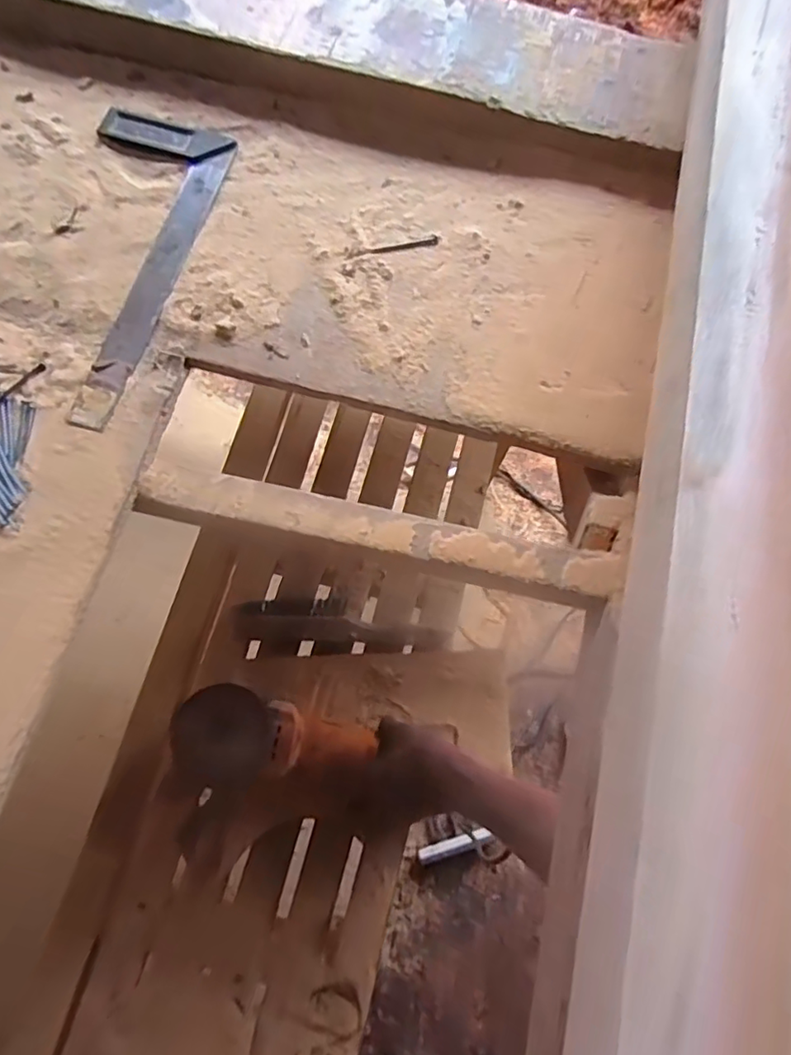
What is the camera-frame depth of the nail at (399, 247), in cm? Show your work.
Edges: (345, 259), (440, 239)
Physical size across the view: about 7.0 cm
Apparent size = sqrt((440 - 345)^2 + (259 - 239)^2) = 97 px
Focal length: about 570 px
Distance from the camera = focal length * physical size / apparent size = 570 * 7.0 / 97 = 41.1 cm
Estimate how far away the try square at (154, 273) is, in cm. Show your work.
Edges: (170, 123), (97, 432)
Physical size across the view: about 22.6 cm
Apparent size = sqrt((170 - 97)^2 + (432 - 123)^2) = 318 px
Distance from the camera = focal length * physical size / apparent size = 570 * 22.6 / 318 = 40.5 cm
